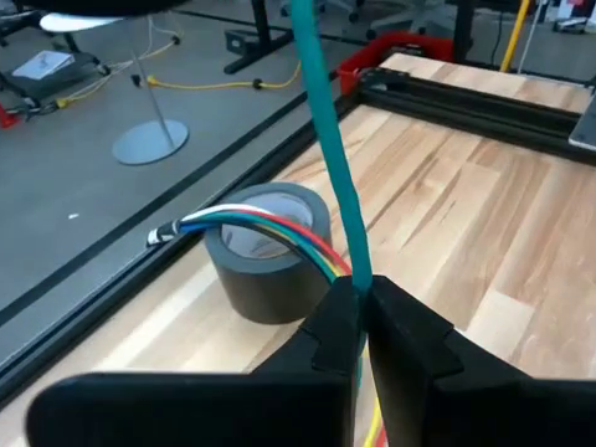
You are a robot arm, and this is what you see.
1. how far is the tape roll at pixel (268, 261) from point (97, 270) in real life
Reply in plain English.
The estimated distance from the tape roll at pixel (268, 261) to point (97, 270) is 147.2 centimeters.
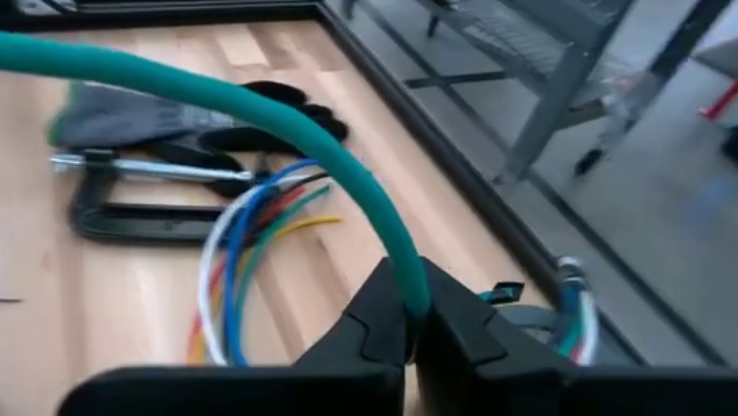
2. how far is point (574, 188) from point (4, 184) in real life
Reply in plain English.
The estimated distance from point (574, 188) to point (4, 184) is 184.5 centimeters.
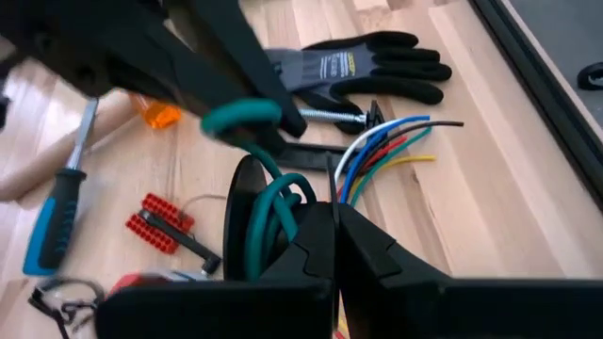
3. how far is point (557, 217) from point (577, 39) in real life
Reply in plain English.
The estimated distance from point (557, 217) to point (577, 39) is 146.2 centimeters.
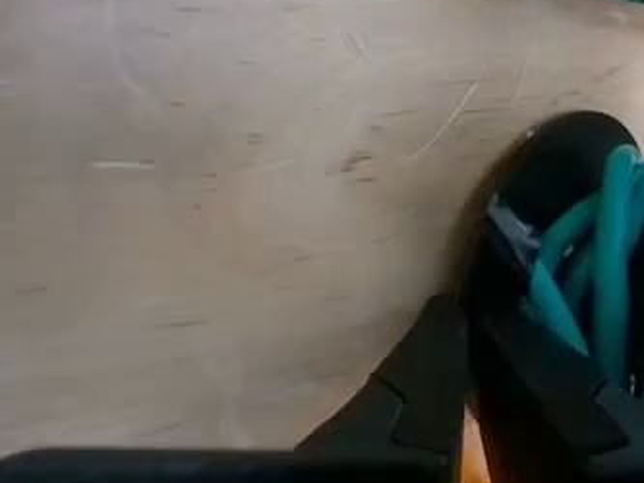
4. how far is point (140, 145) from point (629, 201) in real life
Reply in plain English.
The estimated distance from point (140, 145) to point (629, 201) is 8.0 centimeters.
